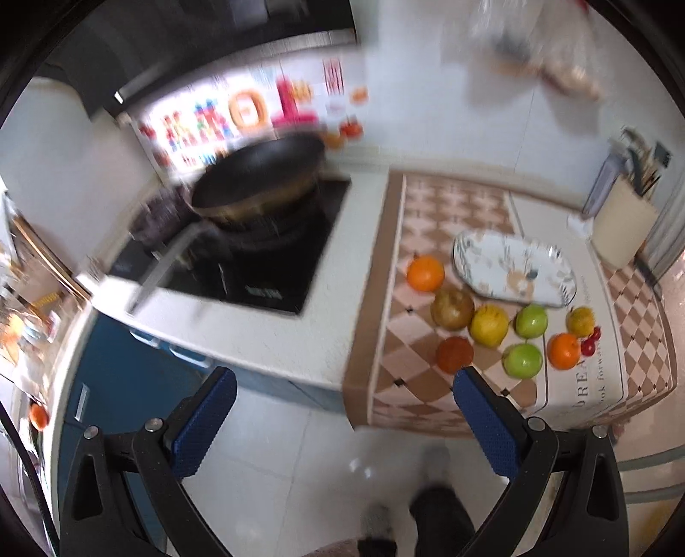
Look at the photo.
Input: Is the camera closer to the spot at pixel (478, 266) than to the spot at pixel (211, 138)? True or false?
Output: true
Input: Is the camera closer to the spot at pixel (414, 471) than to the spot at pixel (486, 288)? True or false?
Output: false
Input: Is the camera closer to the spot at pixel (275, 359) than to the spot at pixel (296, 81)? True or false?
Output: true
Input: Say the depth of the spot at pixel (308, 283). (in inches) Reply in plain English.
Output: Somewhere near 18.4 inches.
